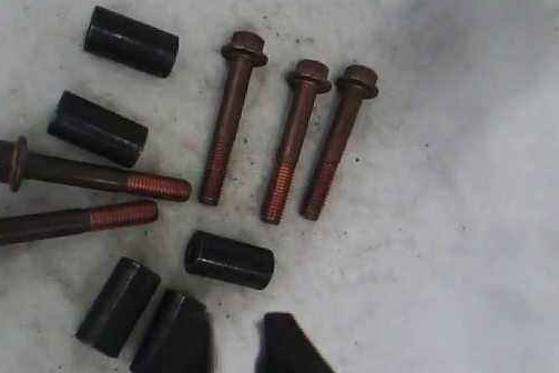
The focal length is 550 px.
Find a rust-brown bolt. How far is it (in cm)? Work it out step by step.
Location: (242, 52)
Opposite edges: (224, 179), (248, 32)
Size in pixels = √((248 - 224)² + (179 - 32)²) = 149 px
Actual size ≈ 6.1 cm
Distance = focal length × actual size / size in pixels = 550 × 6.1 / 149 = 22.5 cm
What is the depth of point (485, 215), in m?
0.286
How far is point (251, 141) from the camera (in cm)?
24.0
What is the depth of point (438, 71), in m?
0.281
